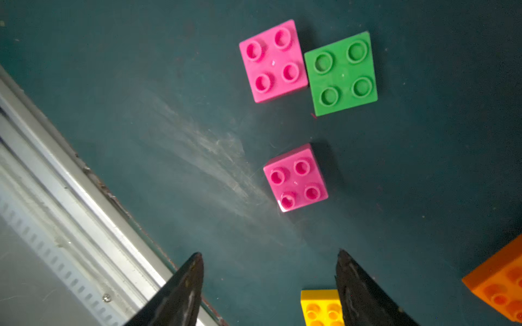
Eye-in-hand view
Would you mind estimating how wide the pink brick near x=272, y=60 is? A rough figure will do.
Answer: roughly 3cm
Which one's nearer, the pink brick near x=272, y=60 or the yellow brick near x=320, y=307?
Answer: the pink brick
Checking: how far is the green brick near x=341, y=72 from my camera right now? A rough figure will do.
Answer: roughly 10cm
